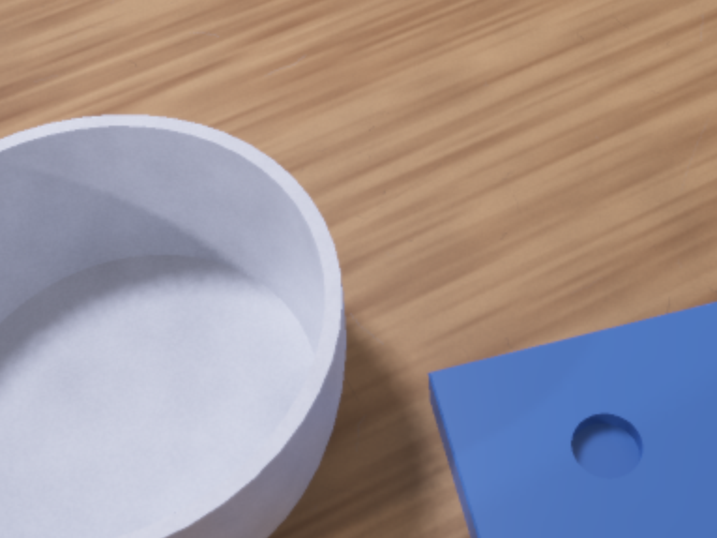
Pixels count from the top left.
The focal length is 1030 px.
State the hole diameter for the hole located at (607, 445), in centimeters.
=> 1.6
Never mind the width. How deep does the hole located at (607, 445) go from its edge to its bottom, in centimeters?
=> 0.5
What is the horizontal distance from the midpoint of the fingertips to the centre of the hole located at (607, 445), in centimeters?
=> 8.2
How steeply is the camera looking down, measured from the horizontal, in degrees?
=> 55
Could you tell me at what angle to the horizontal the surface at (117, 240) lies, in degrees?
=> 75
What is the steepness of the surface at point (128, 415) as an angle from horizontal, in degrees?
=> 0
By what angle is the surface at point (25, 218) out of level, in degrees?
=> 82
